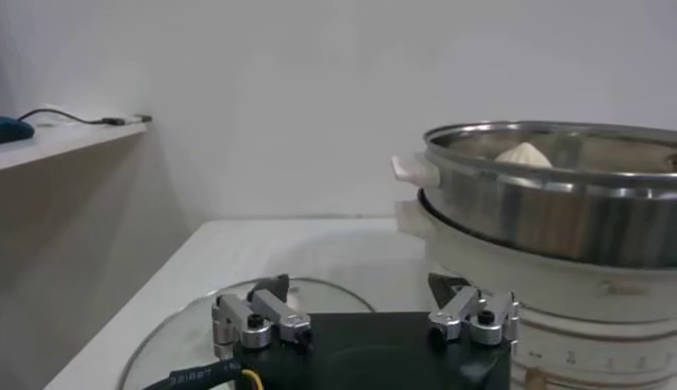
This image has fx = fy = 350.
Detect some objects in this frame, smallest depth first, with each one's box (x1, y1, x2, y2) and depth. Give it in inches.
1. stainless steel steamer basket: [404, 121, 677, 268], 9.7 in
2. glass pot lid: [117, 278, 374, 390], 16.0 in
3. blue computer mouse: [0, 117, 35, 144], 18.4 in
4. white wall shelf: [0, 123, 147, 170], 18.6 in

